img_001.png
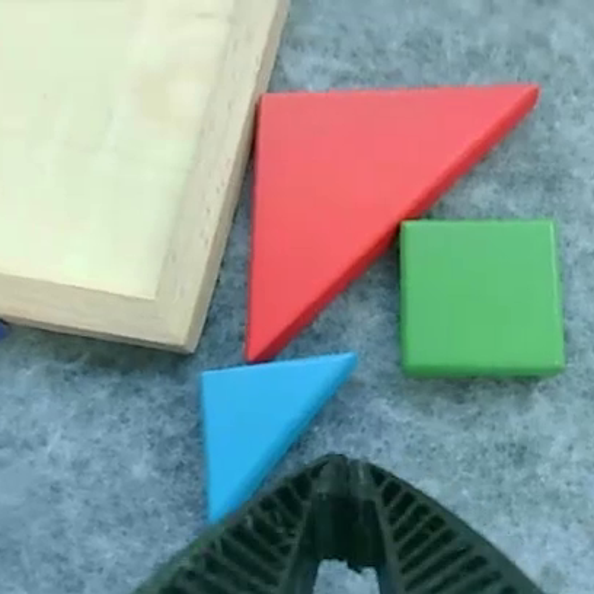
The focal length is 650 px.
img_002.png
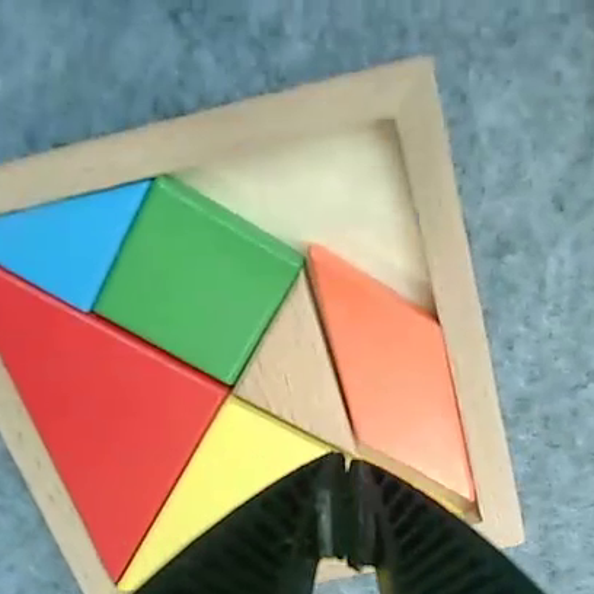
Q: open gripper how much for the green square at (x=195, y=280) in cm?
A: About 3.6 centimetres.
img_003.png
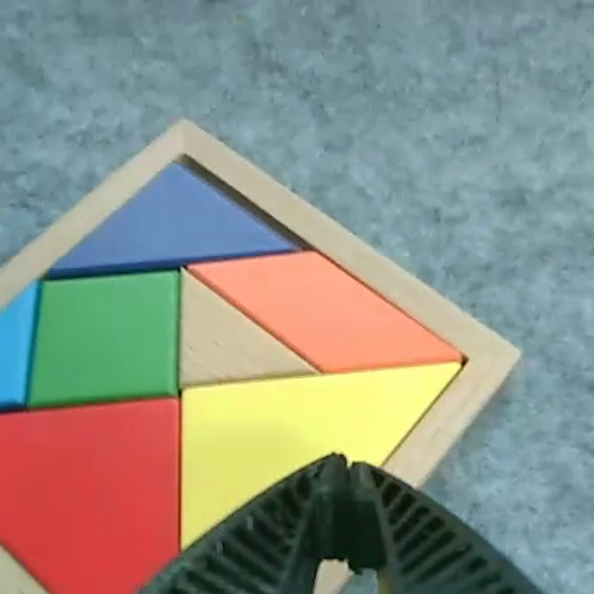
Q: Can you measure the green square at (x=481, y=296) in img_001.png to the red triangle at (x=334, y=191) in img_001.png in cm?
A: The distance is about 4.2 centimetres.
